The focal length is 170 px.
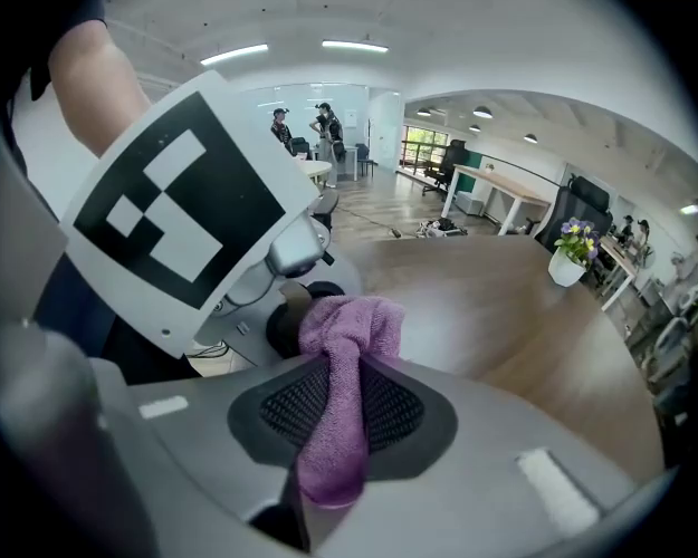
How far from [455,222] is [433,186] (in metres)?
1.49

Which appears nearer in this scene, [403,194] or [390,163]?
[403,194]

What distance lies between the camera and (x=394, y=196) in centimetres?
281.9

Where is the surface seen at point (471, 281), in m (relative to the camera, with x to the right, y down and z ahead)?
(0.209, 0.006, 0.251)

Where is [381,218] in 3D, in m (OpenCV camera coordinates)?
(0.435, -0.814, 2.156)

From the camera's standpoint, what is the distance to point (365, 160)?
150.49 inches

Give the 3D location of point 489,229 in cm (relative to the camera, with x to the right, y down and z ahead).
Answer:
(207.3, -71.2, 200.4)

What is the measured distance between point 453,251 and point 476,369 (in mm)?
236

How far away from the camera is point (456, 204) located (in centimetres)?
258.1

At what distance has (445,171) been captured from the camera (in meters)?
2.56

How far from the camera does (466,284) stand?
0.25 meters

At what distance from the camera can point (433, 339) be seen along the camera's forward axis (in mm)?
183

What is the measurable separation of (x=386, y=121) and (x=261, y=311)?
5976 mm

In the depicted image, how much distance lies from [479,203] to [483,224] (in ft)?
1.46

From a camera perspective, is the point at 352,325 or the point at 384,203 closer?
the point at 352,325

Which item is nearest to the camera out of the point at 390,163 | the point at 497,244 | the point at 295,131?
the point at 497,244

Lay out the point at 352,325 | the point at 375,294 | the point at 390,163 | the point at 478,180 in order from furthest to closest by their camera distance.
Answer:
the point at 390,163
the point at 478,180
the point at 375,294
the point at 352,325

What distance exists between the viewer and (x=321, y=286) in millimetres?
126

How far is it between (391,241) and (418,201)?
291.2 centimetres

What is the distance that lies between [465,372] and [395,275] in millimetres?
164

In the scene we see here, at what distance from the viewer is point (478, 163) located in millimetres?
2081

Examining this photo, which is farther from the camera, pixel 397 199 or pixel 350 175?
pixel 350 175

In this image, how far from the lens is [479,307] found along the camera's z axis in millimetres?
214
